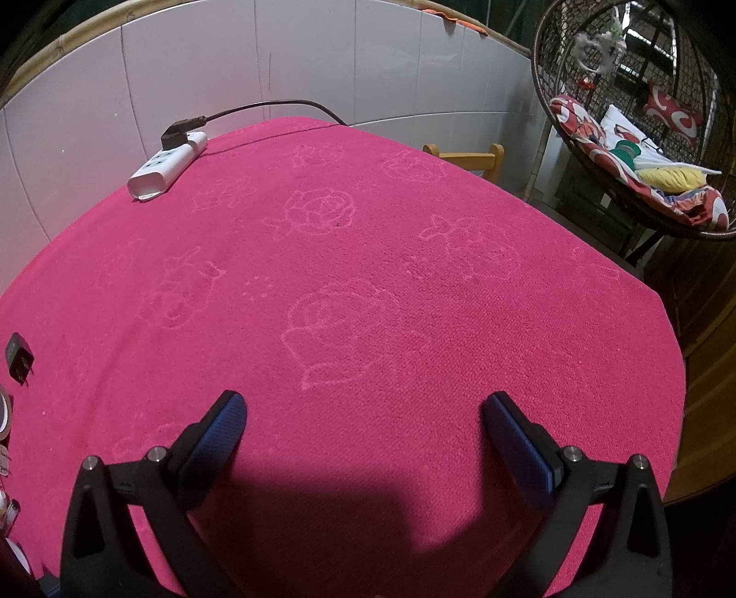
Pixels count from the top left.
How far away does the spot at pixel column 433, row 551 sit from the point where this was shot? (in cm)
Somewhere near 7.5 cm.
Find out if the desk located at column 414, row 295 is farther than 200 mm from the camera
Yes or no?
no
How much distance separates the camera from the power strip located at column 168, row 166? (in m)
0.215 m.
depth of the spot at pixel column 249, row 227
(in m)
Maybe 0.179 m.
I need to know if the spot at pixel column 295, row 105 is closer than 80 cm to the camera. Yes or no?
yes
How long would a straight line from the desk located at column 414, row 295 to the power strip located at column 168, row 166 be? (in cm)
Estimated: 28.0 cm.
